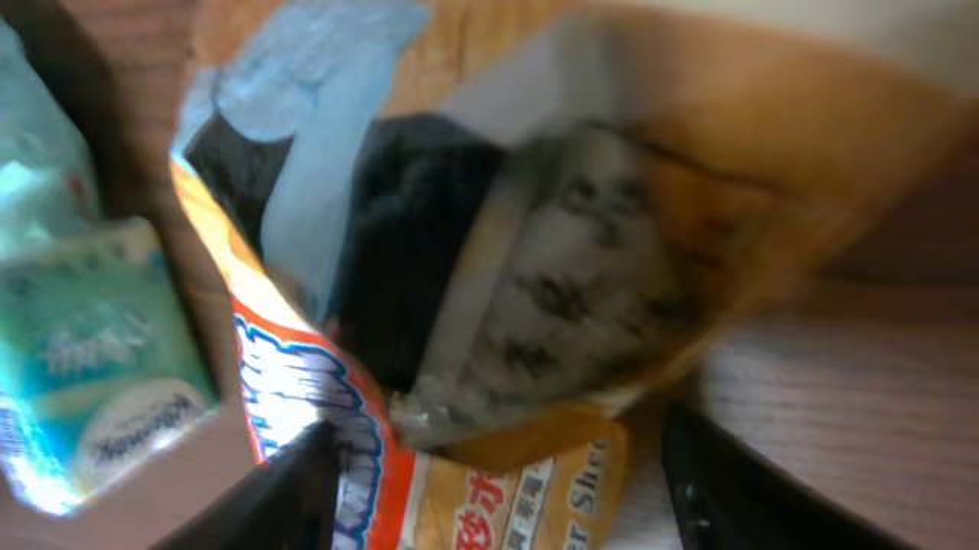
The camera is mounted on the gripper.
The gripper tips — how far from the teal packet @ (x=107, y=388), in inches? 4.8 inches
